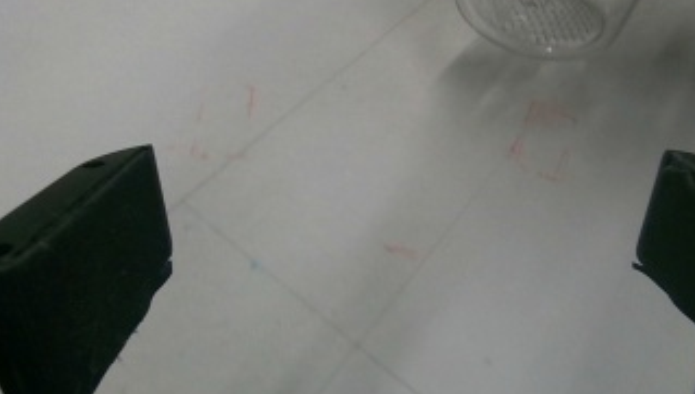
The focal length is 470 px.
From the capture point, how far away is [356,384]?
0.162 m

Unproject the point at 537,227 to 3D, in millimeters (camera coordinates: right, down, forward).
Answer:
(82, 13, 199)

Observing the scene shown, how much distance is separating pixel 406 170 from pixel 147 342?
0.122 m

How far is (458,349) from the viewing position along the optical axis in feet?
0.558

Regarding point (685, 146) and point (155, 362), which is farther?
point (685, 146)

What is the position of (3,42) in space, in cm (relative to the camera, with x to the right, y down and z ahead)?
(-16.7, -7.5, 24.0)

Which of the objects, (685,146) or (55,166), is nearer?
(55,166)

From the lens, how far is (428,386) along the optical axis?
16.3 cm

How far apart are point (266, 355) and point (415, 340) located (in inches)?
2.09

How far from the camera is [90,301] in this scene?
66mm

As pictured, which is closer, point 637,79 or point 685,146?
point 685,146

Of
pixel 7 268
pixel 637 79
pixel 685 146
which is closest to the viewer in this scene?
pixel 7 268

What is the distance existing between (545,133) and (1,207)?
0.779ft

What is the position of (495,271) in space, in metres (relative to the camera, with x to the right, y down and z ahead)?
(0.060, 0.030, 0.187)

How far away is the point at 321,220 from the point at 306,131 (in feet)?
0.155

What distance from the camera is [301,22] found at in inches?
10.18

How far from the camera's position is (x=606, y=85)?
24.7 cm

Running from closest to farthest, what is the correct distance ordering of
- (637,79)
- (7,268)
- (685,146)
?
(7,268) → (685,146) → (637,79)

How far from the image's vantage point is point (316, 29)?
0.841 ft

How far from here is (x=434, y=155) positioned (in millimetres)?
216

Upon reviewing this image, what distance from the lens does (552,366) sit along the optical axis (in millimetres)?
168

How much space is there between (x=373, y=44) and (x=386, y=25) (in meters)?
0.018

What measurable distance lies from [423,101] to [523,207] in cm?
7.2
